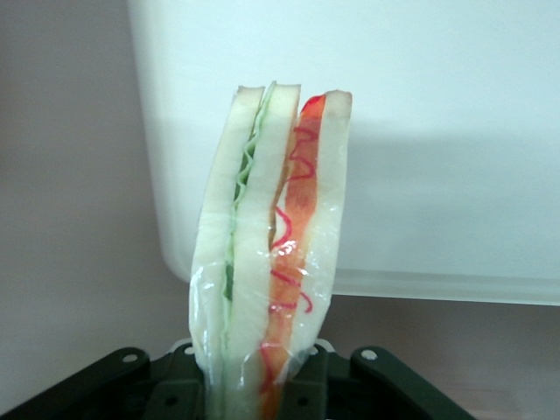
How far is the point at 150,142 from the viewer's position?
256 mm

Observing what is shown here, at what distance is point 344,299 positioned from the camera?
0.296 metres

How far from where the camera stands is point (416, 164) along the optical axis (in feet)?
0.809

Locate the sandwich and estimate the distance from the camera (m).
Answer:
(267, 262), 0.101 m

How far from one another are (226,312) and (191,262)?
0.201 meters

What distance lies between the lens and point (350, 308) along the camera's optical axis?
0.299 meters

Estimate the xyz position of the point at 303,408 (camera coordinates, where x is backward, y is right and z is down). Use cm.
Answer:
(-8.3, 0.5, 4.8)

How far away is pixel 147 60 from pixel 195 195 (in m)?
0.101

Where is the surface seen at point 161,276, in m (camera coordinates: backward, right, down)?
(-0.301, -0.108, 0.055)

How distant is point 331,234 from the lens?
0.104 meters

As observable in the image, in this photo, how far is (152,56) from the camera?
0.763 ft

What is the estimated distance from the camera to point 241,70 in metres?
0.231

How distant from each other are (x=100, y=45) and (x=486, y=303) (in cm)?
36.0

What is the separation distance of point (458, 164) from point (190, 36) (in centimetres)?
20.7

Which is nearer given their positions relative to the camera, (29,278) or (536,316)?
(536,316)

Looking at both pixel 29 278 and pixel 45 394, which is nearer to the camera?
pixel 45 394

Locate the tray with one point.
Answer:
(437, 130)

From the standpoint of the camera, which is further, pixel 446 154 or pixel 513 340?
pixel 513 340

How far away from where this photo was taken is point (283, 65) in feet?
0.748
